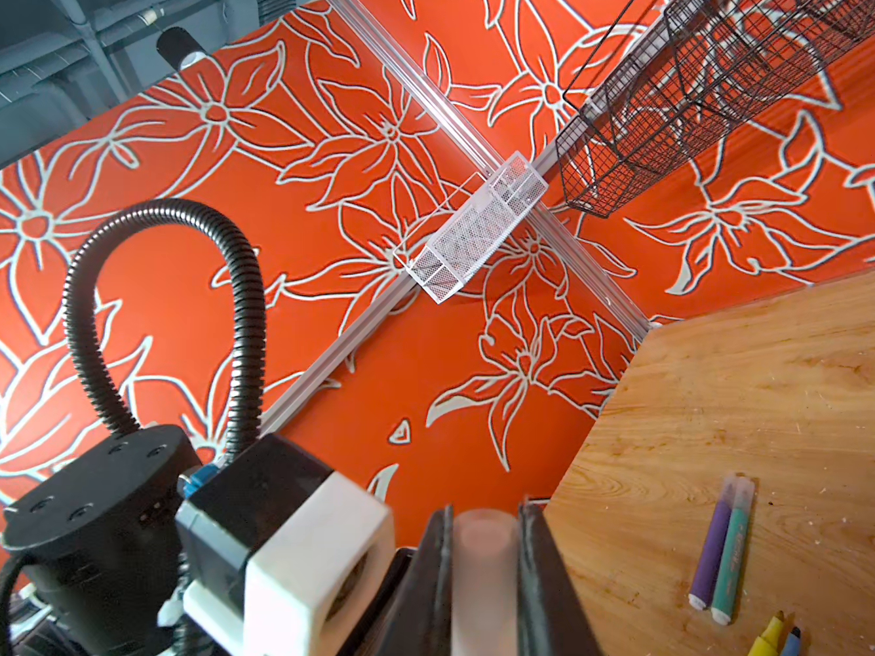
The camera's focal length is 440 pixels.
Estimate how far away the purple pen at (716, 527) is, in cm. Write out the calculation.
Actual span: about 12.4 cm
Edges: (698, 610), (726, 482)
Span in the image = sqrt((726 - 698)^2 + (610 - 482)^2) = 131 px
Distance = focal length * actual span / span in the image = 440 * 12.4 / 131 = 41.6 cm
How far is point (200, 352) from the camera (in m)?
0.67
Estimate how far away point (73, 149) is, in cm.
67.6
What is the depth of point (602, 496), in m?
0.65
